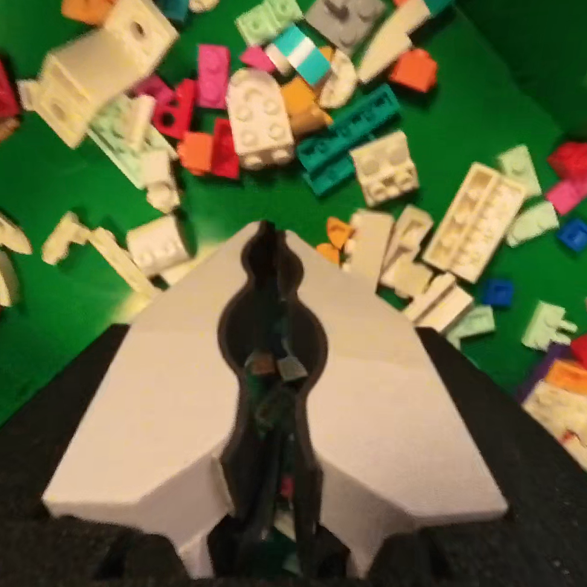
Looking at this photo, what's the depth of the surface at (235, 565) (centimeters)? 17.6 cm.
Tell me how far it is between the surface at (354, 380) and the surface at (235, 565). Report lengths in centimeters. 12.7 cm.
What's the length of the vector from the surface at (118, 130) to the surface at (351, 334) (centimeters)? 9.4 cm.
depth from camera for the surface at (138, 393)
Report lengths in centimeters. 8.0 cm.
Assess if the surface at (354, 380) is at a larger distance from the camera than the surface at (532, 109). No.
